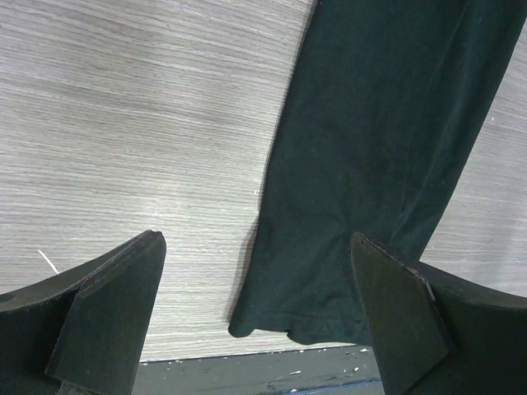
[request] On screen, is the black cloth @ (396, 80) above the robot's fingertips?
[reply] Yes.
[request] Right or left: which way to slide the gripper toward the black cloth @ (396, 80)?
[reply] Right.
